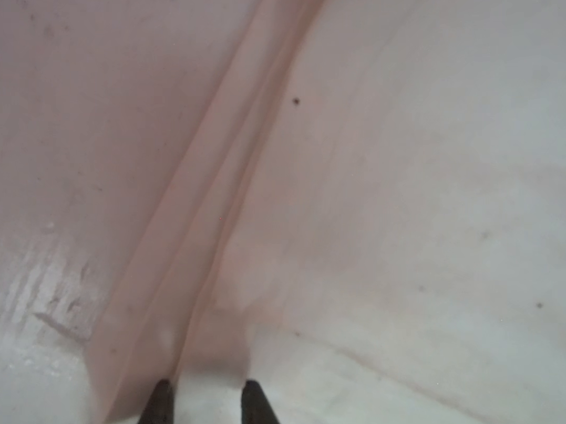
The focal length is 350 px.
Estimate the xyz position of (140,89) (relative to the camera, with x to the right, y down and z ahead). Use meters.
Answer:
(-0.033, -0.027, 0.076)

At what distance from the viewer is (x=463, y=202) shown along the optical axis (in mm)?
108

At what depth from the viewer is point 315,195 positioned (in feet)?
0.32

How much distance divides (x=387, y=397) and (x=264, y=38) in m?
0.11

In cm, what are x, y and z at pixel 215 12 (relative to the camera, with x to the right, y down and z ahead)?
(-1.5, -4.2, 7.7)

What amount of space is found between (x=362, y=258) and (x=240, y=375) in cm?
4.9

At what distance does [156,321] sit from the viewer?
3.73 inches

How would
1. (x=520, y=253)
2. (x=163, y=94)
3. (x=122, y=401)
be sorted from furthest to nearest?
(x=520, y=253) → (x=122, y=401) → (x=163, y=94)

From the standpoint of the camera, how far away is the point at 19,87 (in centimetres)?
6.8

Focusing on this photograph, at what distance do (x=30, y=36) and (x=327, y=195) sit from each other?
79mm

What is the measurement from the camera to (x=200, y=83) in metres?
0.08

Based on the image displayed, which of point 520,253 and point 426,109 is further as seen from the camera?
point 520,253

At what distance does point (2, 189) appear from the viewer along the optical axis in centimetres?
7.2

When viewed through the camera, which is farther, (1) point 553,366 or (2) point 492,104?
(1) point 553,366

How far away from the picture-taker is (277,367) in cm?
11.1

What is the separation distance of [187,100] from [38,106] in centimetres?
3.4

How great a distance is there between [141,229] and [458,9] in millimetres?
91

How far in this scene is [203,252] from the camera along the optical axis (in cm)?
9.3

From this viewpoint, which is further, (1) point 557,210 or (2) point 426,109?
(1) point 557,210

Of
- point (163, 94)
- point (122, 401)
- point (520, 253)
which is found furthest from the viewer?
point (520, 253)

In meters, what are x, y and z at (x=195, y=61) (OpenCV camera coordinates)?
(-0.020, -0.033, 0.078)

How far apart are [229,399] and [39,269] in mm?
67

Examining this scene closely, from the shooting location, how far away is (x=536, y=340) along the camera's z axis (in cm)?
13.2
